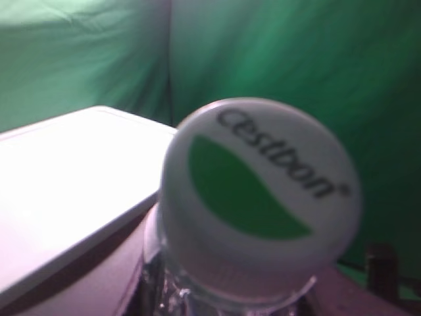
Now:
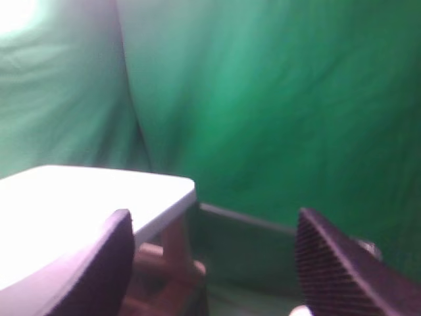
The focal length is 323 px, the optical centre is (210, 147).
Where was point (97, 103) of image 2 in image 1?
[145, 59]
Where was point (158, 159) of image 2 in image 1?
[182, 112]
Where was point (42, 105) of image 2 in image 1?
[106, 58]
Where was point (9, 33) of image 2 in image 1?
[93, 0]
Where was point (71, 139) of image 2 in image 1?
[122, 86]
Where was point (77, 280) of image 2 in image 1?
on the gripper
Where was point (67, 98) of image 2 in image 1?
[124, 54]
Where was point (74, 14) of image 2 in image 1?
out of view
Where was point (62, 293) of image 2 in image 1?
on the gripper
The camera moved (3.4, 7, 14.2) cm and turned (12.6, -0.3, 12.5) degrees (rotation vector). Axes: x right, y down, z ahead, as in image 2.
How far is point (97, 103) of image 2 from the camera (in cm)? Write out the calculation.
Match in image 1: (145, 59)
Lens distortion: small
Without the rotation = (145, 59) rotated by (-12.6, 0.3, -12.5) degrees = (139, 147)
Shift in y = 147 - 103 = 44 px
Pixels from centre = 147 - 147 = 0 px
Depth = (focal length * move down - pixels from centre * move ahead) / shift = (323 * 7 - 0 * 14.2) / 44 = (2261 - 0) / 44 = 2261 / 44 = 51.4 cm
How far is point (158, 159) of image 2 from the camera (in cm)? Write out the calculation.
Match in image 1: (182, 112)
Lens distortion: small
Without the rotation = (182, 112) rotated by (-12.6, 0.3, -12.5) degrees = (184, 190)
Shift in y = 190 - 159 = 31 px
Pixels from centre = 190 - 147 = 43 px
Depth = (focal length * move down - pixels from centre * move ahead) / shift = (323 * 7 - 43 * 14.2) / 31 = (2261 - 610.6) / 31 = 1650.4 / 31 = 53.2 cm
